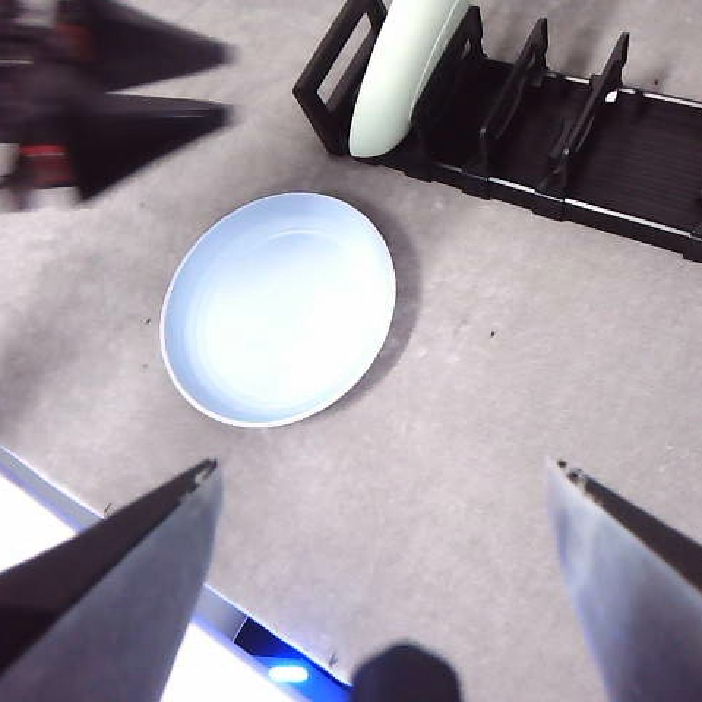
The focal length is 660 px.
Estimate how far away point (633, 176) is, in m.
0.485
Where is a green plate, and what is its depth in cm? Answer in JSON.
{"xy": [405, 68], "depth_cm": 41.9}
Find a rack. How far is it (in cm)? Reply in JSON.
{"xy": [603, 145], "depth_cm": 50.1}
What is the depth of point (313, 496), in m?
0.479
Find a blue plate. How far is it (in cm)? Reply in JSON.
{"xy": [281, 309], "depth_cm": 53.8}
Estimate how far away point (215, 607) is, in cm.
47.6
